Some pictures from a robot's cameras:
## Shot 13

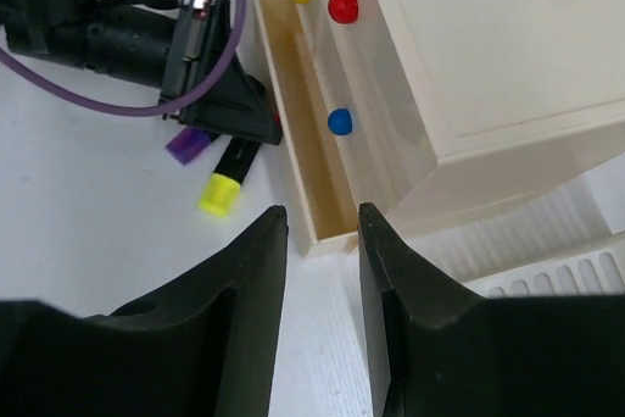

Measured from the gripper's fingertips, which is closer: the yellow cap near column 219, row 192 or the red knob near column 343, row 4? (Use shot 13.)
The red knob
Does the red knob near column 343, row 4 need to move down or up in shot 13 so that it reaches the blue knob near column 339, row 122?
Down
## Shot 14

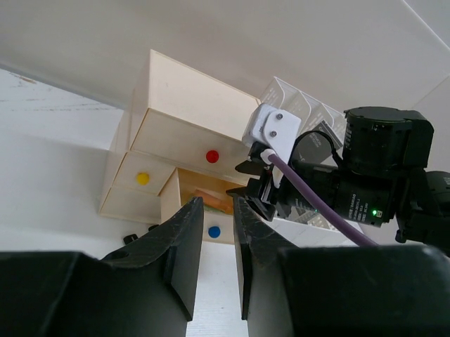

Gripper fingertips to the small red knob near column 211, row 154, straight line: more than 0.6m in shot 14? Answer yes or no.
No
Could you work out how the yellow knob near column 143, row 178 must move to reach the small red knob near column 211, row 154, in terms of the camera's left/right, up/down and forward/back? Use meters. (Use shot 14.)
Right by 0.104m / up by 0.035m / back by 0.010m
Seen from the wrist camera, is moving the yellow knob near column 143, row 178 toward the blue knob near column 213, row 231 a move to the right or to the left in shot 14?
Right
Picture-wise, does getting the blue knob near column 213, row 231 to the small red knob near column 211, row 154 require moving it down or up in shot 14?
Up
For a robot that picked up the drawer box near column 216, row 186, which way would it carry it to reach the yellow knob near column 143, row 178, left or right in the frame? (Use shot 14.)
Left
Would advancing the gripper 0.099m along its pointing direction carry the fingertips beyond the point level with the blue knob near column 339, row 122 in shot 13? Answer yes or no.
No
